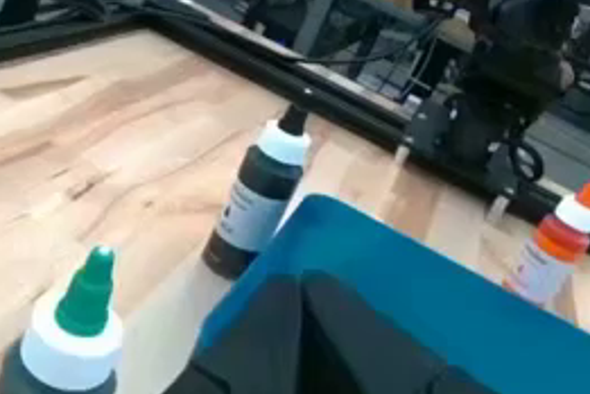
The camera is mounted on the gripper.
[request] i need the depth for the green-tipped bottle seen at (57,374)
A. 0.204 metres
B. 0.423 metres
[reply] A
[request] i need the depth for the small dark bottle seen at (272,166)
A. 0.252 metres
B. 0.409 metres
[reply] B
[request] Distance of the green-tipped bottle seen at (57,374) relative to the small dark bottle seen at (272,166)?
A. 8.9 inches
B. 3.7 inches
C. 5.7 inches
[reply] A
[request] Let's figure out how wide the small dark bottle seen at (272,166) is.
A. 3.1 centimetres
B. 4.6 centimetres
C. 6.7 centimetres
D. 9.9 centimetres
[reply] A
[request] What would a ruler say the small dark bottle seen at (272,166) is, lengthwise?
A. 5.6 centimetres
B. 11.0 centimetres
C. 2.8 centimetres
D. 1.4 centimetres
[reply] B
